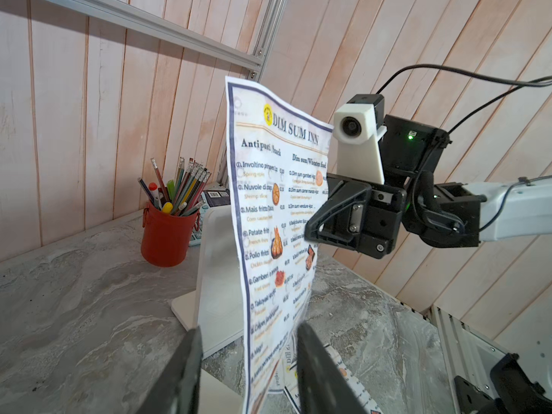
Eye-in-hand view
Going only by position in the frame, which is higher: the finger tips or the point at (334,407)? the finger tips
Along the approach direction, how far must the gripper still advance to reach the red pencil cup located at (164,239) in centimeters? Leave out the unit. 31.8
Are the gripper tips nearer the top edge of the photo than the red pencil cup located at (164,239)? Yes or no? no
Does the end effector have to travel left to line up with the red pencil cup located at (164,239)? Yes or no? yes
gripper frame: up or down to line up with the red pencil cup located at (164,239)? down
